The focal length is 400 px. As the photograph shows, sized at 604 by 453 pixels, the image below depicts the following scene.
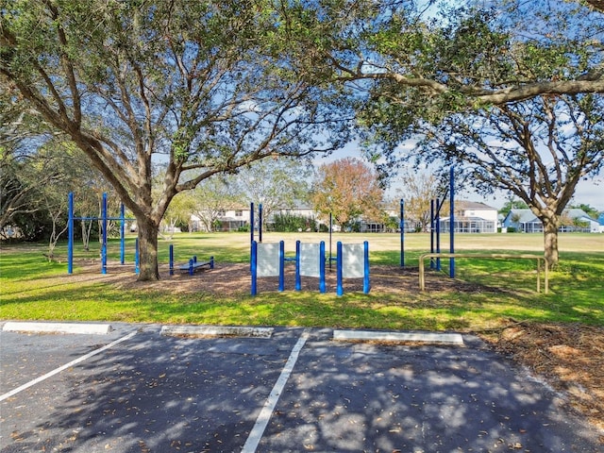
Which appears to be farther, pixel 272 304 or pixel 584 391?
pixel 272 304

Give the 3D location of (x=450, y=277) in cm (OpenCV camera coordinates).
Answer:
(469, 162, 1273)

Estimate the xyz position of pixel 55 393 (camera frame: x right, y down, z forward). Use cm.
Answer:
(-248, 167, 405)

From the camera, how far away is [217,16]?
799 centimetres

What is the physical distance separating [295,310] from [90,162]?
14643 mm

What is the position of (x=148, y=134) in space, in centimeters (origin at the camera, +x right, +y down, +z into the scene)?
(-446, -268, 1174)

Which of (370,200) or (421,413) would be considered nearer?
(421,413)

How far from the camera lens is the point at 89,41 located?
26.6ft

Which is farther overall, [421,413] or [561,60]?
[561,60]

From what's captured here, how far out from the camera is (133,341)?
5918 mm

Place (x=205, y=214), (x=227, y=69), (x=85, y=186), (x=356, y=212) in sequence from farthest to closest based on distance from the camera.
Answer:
(x=205, y=214)
(x=356, y=212)
(x=85, y=186)
(x=227, y=69)

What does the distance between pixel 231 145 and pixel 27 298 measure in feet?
20.5

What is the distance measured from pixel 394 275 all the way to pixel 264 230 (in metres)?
47.7

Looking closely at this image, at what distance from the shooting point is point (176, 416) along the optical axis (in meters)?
3.53

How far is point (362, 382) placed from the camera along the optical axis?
4285mm

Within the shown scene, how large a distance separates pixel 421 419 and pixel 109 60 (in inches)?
362

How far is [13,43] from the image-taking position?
285 inches

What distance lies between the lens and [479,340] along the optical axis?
5816 millimetres

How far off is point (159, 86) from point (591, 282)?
13882 millimetres

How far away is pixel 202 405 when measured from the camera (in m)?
3.75

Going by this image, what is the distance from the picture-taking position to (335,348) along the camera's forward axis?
5.48 meters

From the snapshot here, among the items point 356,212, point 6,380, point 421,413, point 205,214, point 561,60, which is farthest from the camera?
point 205,214

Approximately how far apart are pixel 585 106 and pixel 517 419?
40.6 feet
